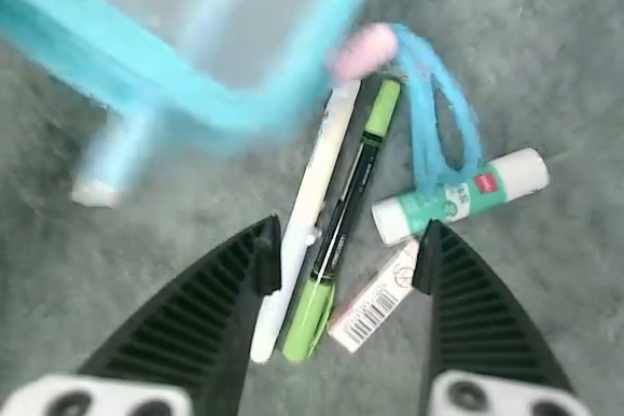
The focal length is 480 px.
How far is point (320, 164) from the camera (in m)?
0.227
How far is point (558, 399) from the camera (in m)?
0.072
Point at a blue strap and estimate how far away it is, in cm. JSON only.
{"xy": [434, 120], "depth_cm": 23.6}
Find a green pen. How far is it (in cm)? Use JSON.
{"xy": [349, 222], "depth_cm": 23.5}
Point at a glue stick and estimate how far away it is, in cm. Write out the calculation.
Location: (458, 196)
Opposite edges: (376, 226), (545, 164)
Size in pixels = √((545 − 376)² + (226 − 164)²) = 180 px
Actual size ≈ 8.7 cm
Depth = focal length × actual size / size in pixels = 480 × 8.7 / 180 = 23.2 cm
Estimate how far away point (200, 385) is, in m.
0.081
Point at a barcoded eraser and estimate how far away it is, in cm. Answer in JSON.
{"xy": [373, 307], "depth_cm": 23.1}
